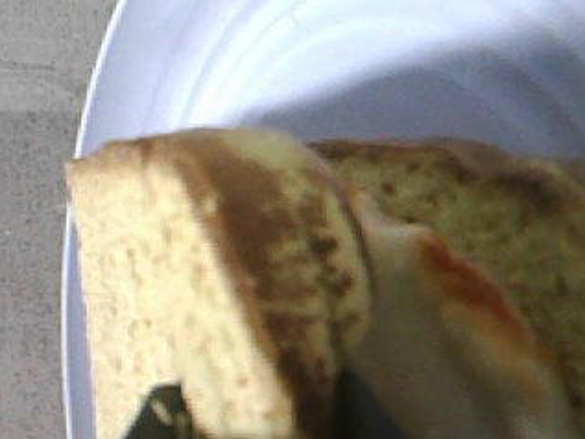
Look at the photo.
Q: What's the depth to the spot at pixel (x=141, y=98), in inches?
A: About 9.4 inches.
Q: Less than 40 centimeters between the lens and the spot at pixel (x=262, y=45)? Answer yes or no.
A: Yes.
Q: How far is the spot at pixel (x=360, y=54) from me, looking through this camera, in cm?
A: About 18.5 centimeters.
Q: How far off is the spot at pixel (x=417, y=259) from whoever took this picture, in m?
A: About 0.113 meters.
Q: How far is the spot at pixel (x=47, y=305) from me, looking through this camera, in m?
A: About 0.366 meters.
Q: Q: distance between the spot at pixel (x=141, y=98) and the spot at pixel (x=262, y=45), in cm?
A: About 4.5 centimeters.
